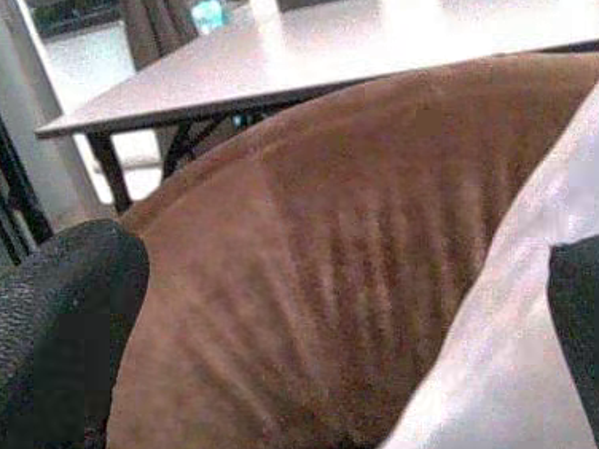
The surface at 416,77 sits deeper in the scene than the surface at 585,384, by 60.6 centimetres.
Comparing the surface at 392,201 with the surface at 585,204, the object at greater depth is the surface at 392,201.
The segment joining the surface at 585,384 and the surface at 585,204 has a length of 6.4 centimetres.
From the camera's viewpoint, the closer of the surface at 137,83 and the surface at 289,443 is the surface at 289,443.
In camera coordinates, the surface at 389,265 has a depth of 65.0 centimetres.
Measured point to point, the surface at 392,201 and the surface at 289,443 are 28.3 centimetres apart.
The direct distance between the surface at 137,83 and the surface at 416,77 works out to 58.5 centimetres.
